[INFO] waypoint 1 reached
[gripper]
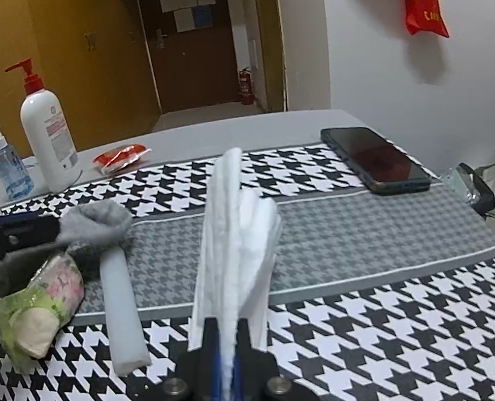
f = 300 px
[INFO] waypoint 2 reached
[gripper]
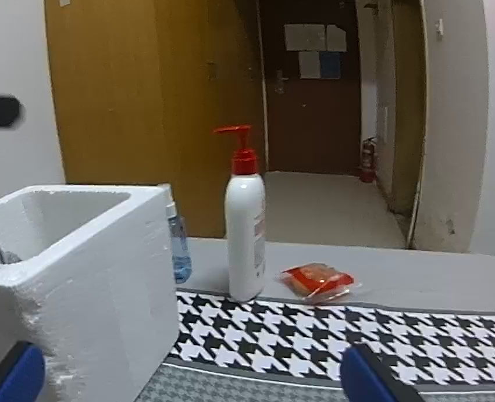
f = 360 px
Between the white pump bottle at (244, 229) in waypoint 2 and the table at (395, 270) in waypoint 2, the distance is 0.24 m.
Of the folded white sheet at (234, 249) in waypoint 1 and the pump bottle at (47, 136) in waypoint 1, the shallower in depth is the folded white sheet.
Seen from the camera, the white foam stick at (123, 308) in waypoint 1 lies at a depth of 0.17 m.
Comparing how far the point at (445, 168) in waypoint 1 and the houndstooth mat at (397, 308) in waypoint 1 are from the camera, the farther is the point at (445, 168) in waypoint 1.
